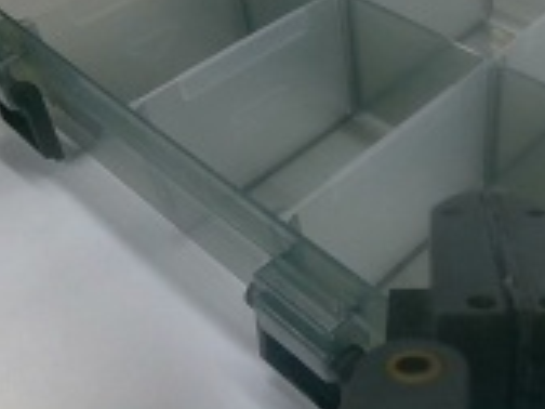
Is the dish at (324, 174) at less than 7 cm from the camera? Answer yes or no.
Not visible.
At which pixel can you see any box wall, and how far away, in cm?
(387, 261), 15.8 cm
